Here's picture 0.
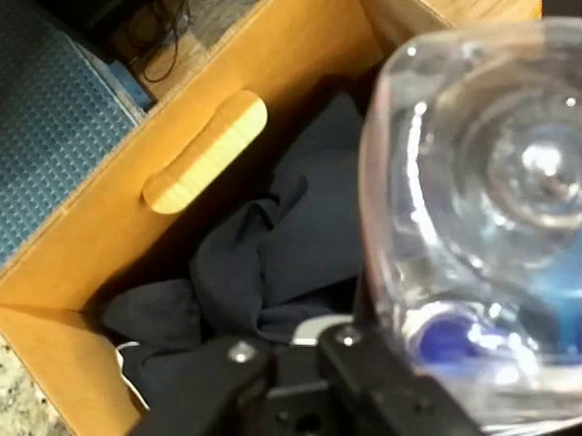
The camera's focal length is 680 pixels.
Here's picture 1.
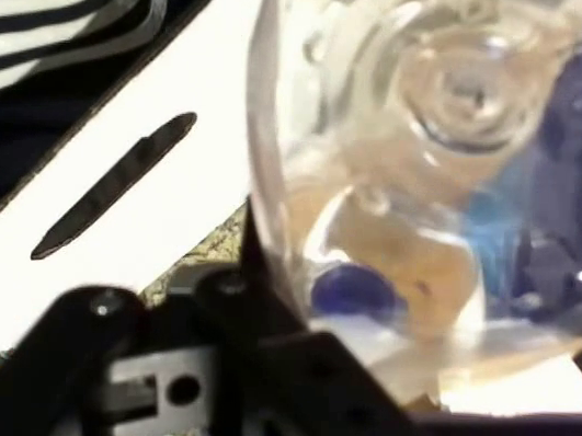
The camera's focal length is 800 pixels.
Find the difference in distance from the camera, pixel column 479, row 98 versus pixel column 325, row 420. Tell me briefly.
Roughly 3.5 cm.
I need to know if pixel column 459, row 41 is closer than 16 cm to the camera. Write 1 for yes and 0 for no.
1
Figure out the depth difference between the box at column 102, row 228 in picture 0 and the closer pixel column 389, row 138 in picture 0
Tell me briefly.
The box at column 102, row 228 in picture 0 is 34.6 cm farther back.
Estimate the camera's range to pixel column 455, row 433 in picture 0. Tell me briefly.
8.9 cm.
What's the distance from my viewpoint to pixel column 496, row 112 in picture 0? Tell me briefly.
12.5 cm, roughly.
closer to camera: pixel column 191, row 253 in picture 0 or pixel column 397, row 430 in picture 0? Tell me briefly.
That would be pixel column 397, row 430 in picture 0.
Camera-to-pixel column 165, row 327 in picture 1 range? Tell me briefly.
12.1 cm from the camera.
